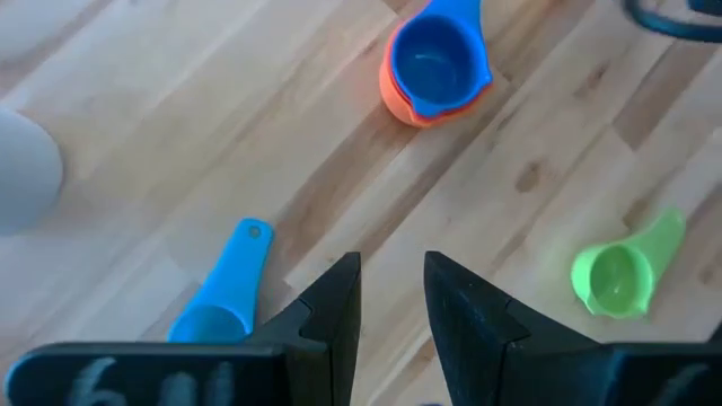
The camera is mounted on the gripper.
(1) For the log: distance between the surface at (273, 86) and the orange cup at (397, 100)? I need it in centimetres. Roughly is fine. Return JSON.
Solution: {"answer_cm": 11}
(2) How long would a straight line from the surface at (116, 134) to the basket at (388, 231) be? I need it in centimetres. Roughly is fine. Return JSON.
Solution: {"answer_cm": null}
